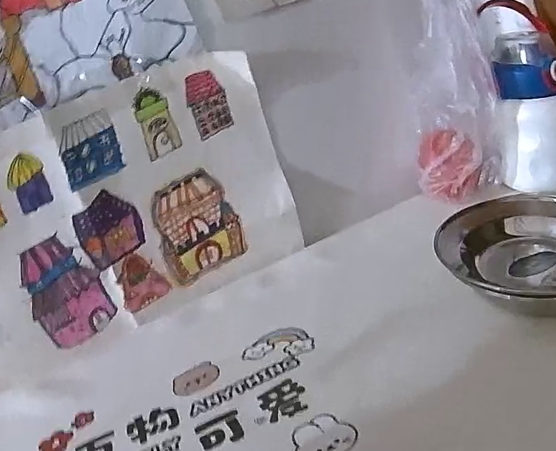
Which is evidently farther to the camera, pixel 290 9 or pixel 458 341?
pixel 290 9

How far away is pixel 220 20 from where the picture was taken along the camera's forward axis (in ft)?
1.583

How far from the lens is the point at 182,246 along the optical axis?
51.6cm

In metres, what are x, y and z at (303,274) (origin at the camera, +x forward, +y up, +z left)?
(0.510, -0.047, -0.024)

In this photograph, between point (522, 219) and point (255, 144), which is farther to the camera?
point (255, 144)

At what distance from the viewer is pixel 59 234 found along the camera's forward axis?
18.40 inches

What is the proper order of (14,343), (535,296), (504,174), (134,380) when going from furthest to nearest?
(504,174), (14,343), (134,380), (535,296)

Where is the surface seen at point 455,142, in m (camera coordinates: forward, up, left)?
(0.509, 0.089, -0.177)

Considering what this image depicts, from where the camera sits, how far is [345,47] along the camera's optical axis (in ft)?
1.756

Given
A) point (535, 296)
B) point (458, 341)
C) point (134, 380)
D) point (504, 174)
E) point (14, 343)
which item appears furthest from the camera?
point (504, 174)

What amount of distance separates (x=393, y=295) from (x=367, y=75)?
0.824 feet

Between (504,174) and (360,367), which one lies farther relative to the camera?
(504,174)

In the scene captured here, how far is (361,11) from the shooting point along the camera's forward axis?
1.746 feet

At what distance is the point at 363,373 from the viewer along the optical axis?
0.354 meters

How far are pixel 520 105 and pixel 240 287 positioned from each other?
13.37 inches

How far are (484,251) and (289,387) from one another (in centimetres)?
19.8

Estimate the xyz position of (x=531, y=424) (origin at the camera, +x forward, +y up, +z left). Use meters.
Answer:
(0.266, -0.105, -0.151)

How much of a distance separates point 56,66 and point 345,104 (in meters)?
0.288

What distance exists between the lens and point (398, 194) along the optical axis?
1.957 ft

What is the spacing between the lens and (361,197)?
581mm

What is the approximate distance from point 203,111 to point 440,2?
0.822 ft

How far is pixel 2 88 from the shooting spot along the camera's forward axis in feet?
1.381

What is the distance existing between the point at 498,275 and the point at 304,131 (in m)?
0.246
